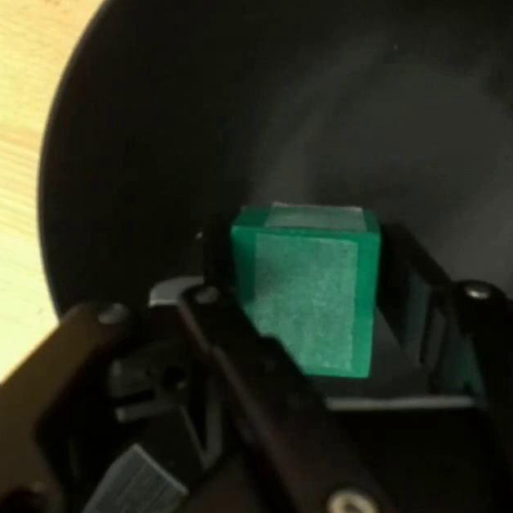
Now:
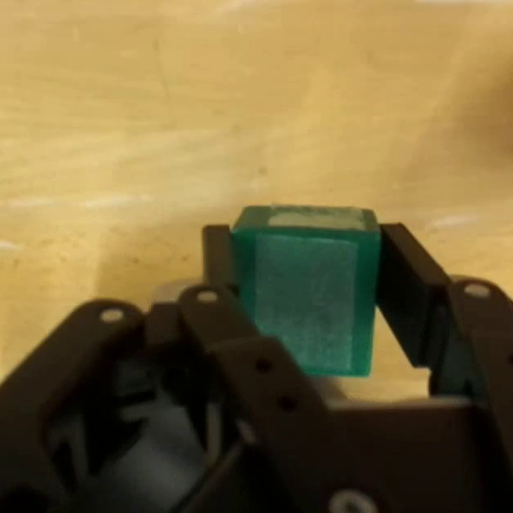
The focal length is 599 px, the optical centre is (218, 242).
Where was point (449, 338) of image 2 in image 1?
on the gripper
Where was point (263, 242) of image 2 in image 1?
moved
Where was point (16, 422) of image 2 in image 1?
on the gripper
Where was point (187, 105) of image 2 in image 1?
out of view
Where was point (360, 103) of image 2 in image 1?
out of view
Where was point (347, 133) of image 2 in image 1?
out of view
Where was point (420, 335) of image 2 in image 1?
on the gripper
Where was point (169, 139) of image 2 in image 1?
out of view
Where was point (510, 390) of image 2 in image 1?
on the gripper
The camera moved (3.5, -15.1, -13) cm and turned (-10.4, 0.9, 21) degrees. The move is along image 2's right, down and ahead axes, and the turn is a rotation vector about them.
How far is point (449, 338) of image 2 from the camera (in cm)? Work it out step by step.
Match in image 1: it moves with the camera, so can't triangulate
Estimated depth: about 11.6 cm
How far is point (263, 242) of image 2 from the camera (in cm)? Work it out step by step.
Match in image 1: it moved, so can't triangulate
Estimated depth: about 15.3 cm
